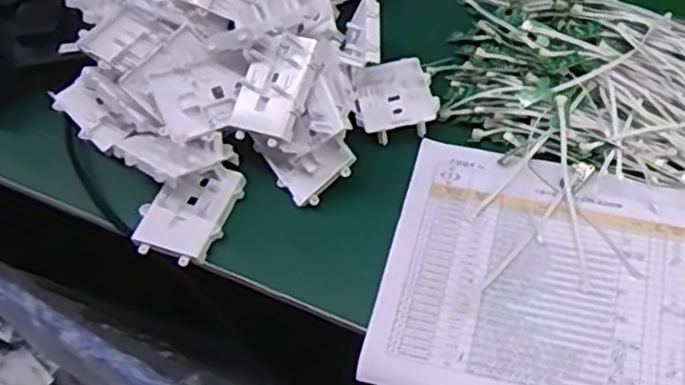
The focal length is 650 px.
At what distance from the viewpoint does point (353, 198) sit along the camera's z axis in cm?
56.2

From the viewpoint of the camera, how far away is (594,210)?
1.628 feet

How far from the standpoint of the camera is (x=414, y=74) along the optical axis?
565mm

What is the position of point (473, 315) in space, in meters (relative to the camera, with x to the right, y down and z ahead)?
(0.096, 0.090, 0.468)

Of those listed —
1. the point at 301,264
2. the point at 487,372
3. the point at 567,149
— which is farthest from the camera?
the point at 301,264

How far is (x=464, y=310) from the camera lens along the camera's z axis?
471 millimetres

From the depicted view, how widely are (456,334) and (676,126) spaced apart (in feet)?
0.807

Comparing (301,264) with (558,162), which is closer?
(558,162)

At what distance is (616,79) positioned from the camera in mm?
511

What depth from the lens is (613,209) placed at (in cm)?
49.5

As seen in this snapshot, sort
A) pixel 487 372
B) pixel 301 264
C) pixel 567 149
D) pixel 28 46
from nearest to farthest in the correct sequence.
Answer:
1. pixel 487 372
2. pixel 567 149
3. pixel 301 264
4. pixel 28 46

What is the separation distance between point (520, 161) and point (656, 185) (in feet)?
0.355

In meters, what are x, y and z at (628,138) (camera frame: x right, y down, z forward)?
(0.227, -0.043, 0.496)

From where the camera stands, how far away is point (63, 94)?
0.602 metres

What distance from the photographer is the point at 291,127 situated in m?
0.501

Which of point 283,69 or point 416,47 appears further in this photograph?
point 416,47

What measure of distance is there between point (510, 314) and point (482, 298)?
0.076 ft

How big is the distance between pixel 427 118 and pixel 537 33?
122 millimetres

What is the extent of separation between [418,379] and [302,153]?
0.194 metres

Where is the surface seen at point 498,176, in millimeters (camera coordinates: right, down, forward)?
(128, -13, 520)

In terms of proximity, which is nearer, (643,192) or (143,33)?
(643,192)

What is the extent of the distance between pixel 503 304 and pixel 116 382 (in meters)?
0.405

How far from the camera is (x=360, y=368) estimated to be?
0.461m
